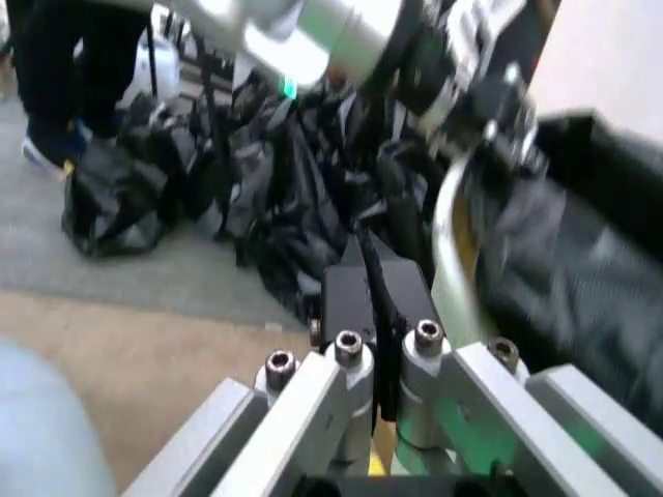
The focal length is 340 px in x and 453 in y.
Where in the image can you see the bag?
[580, 260]

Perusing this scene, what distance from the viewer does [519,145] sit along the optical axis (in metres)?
0.26

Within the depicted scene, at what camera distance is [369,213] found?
31.64 inches

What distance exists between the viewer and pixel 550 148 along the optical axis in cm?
27.1
